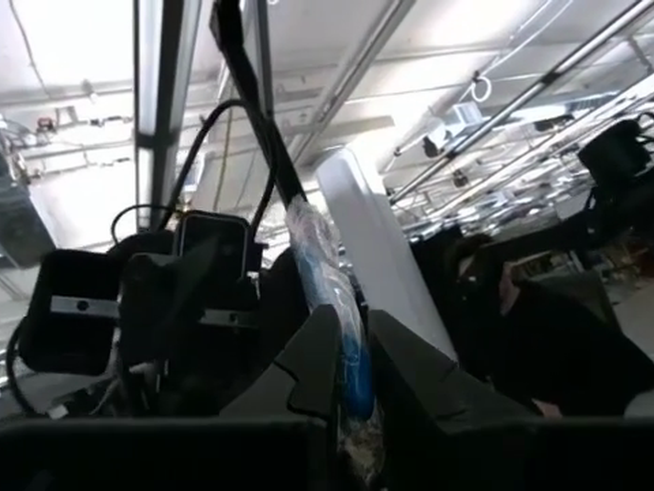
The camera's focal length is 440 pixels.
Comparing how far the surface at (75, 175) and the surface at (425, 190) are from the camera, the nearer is the surface at (75, 175).
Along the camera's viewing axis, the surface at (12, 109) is 2.51 m out.
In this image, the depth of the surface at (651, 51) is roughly 4.58 m.
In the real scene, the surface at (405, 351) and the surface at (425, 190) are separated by 5.36 m, point to point.
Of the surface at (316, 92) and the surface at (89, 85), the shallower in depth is the surface at (89, 85).
